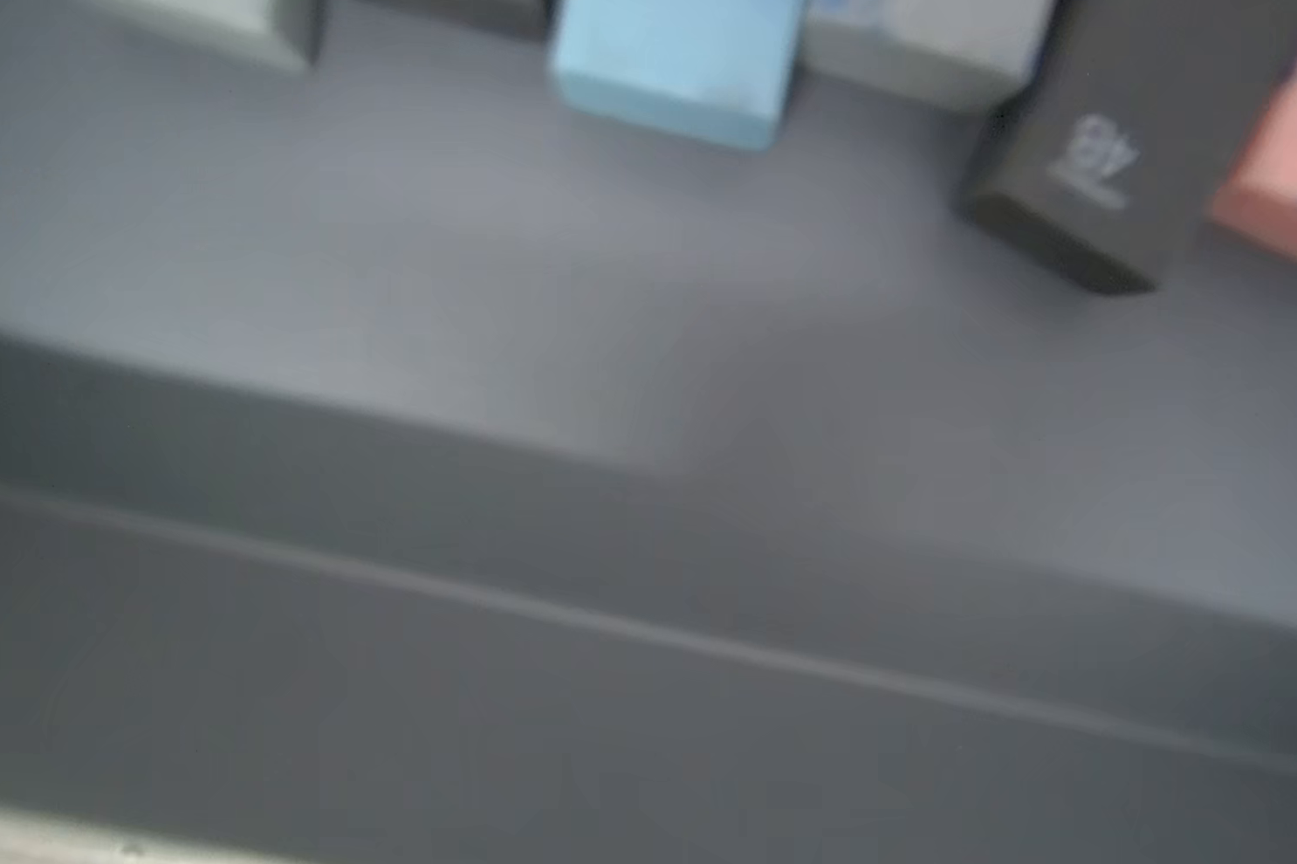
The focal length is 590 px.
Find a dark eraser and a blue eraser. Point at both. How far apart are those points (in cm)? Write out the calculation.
Dark eraser: pixel (1104, 161), depth ≈ 6.6 cm
Blue eraser: pixel (674, 45), depth ≈ 6.2 cm
Difference in the image plane ≈ 5.0 cm
Depth difference = 6.6 - 6.2 = 0.4 cm
Straight-line distance = √(difference in the image plane² + depth difference²) = √(5.0² + 0.4²) = 5.0 cm
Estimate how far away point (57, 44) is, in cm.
7.1
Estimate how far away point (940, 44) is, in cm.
6.2
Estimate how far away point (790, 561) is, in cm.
8.6
